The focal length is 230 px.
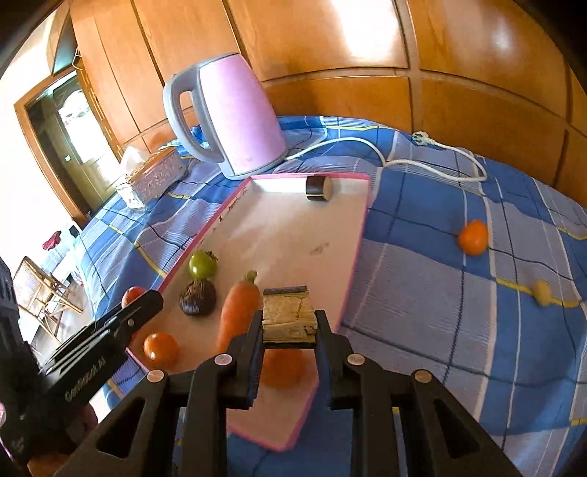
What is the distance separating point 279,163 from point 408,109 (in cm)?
29.4

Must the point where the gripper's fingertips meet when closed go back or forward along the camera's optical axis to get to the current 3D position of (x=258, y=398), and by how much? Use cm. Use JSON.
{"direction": "forward", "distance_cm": 2.0}

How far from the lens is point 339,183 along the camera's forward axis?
28.4 cm

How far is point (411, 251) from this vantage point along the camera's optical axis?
21.3 centimetres

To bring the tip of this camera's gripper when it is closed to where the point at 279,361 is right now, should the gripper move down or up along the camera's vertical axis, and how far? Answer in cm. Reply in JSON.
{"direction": "down", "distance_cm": 3.3}

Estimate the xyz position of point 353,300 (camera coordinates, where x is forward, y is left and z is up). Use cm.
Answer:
(19.1, -5.8, -3.9)

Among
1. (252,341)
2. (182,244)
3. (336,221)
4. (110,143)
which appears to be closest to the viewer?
(252,341)

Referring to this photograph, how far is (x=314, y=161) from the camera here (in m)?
0.36

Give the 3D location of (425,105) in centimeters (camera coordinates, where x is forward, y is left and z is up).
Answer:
(31.0, -27.2, 30.0)

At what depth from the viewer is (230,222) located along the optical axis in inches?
11.84

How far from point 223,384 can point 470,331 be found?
196 millimetres

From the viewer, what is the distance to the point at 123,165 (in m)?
0.42

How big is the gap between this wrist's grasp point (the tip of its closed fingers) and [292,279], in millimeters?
91

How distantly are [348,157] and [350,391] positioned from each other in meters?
0.34

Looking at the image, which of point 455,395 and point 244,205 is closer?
point 455,395

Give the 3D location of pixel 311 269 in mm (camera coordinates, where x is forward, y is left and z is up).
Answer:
(222, -22, -13)

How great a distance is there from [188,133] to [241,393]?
0.36m

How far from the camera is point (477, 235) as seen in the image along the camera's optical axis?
172mm

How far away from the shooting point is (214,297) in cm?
21.4

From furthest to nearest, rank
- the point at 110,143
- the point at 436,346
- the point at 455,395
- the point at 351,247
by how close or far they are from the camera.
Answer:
the point at 110,143
the point at 351,247
the point at 436,346
the point at 455,395

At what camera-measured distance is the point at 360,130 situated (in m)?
0.41

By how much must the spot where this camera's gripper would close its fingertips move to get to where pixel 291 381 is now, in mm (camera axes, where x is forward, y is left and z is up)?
(9, -1, -50)

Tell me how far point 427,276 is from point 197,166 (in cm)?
57.4

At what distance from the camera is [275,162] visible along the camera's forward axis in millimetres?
391

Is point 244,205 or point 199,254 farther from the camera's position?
point 244,205

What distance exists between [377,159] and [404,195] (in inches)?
4.78

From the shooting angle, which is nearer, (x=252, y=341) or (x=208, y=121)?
(x=252, y=341)
